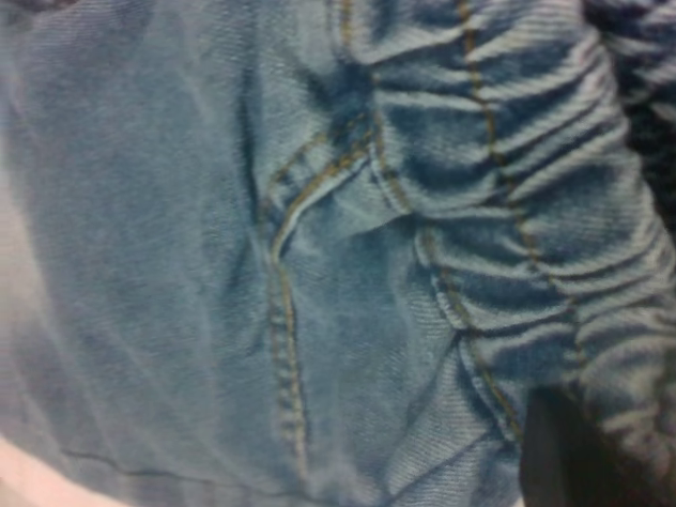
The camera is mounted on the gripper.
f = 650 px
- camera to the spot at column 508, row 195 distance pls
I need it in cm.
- 11.6 cm.
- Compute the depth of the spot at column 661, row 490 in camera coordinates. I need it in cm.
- 9.9 cm.
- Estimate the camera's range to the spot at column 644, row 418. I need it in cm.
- 11.0 cm.
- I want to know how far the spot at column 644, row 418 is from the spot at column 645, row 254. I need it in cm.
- 2.8 cm.
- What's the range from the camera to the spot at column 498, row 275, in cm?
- 12.4 cm.
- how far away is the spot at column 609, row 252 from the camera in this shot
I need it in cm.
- 11.0 cm.
